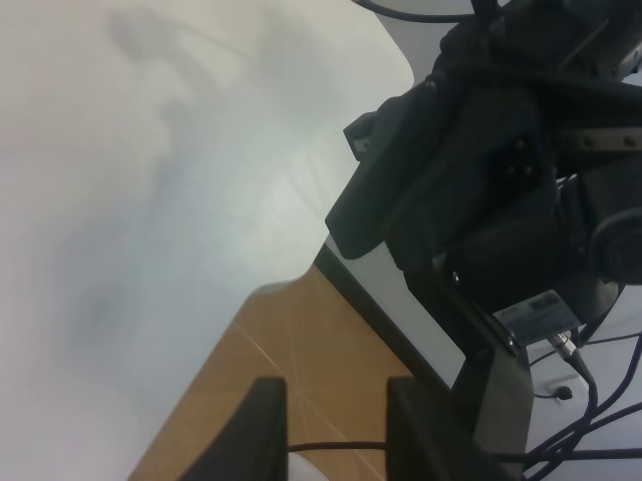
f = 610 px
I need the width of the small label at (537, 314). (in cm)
About 4.8 centimetres.
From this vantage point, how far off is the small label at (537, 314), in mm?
About 443 millimetres.
